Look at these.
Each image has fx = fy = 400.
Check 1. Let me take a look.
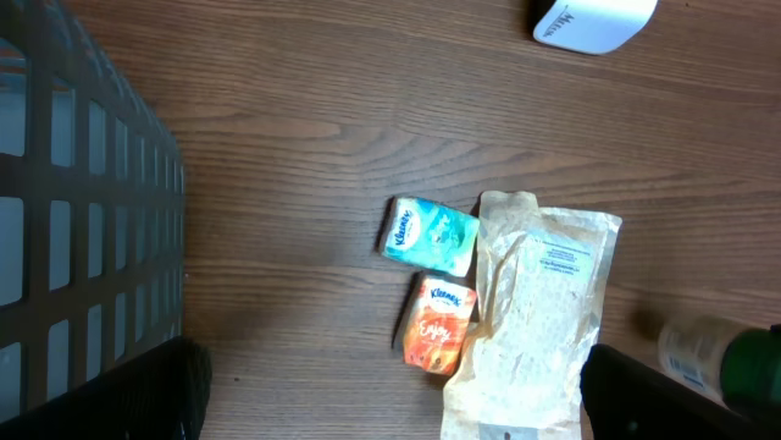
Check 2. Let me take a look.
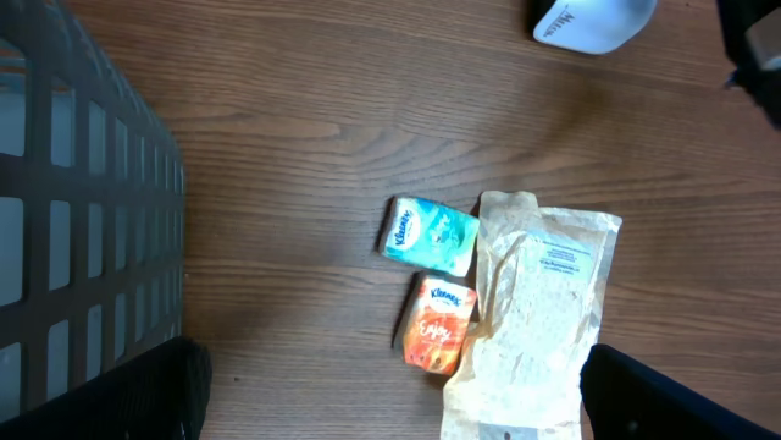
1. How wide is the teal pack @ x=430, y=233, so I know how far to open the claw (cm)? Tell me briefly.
8 centimeters wide.
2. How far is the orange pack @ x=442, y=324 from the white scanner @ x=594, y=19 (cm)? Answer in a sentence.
The distance is about 29 centimeters.
